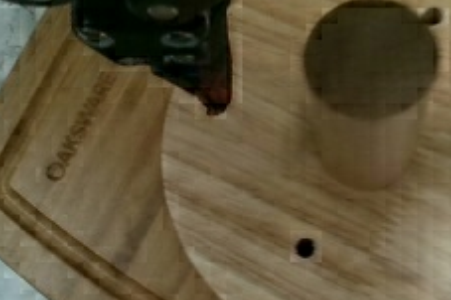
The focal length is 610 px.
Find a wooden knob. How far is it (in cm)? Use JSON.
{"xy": [372, 48], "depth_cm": 14.1}
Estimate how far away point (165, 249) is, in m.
0.23
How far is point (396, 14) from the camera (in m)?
0.14
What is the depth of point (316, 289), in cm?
19.8
